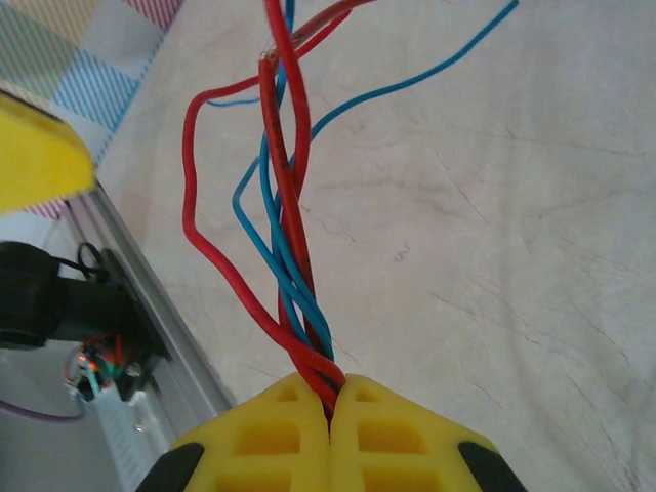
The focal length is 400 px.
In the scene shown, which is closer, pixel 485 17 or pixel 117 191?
pixel 485 17

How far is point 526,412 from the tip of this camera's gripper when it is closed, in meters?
0.140

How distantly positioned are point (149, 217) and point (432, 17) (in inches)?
13.82

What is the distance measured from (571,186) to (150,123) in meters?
0.495

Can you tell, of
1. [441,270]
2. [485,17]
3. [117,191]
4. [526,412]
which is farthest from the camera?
[117,191]

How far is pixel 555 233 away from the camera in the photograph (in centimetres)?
20.0

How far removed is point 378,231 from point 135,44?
548 mm

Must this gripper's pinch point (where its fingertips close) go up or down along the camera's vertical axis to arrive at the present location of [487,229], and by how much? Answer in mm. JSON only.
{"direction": "up", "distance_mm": 45}

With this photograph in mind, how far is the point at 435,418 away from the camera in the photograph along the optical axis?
0.071 m

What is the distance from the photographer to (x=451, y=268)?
22.7 cm

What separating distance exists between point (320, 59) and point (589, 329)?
0.285 meters

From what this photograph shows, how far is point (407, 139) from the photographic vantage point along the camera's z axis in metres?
0.268

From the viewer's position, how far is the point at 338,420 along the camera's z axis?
0.070 meters

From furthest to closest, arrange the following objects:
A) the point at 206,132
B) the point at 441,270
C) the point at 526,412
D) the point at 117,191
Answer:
1. the point at 117,191
2. the point at 206,132
3. the point at 441,270
4. the point at 526,412

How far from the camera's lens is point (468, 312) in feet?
0.707

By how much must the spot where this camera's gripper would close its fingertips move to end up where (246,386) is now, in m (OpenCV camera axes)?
(-0.059, 0.069, 0.207)

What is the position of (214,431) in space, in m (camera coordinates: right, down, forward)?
(-0.018, 0.031, 0.068)

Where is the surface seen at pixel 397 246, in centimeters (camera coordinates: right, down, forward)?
(4.6, -0.1, 25.2)

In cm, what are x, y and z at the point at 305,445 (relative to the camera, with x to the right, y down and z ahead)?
(-0.3, 3.2, 6.4)

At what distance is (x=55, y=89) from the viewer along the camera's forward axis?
22.22 inches

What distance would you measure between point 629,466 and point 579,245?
3.72 inches

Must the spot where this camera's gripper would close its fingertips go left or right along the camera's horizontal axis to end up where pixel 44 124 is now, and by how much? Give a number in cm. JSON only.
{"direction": "left", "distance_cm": 12.0}

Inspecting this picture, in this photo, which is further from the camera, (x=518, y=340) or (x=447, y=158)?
(x=447, y=158)

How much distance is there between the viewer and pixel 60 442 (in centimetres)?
45.5

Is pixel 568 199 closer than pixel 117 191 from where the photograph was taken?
Yes

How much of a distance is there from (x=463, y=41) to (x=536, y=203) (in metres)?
0.124

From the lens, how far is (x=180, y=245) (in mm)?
402
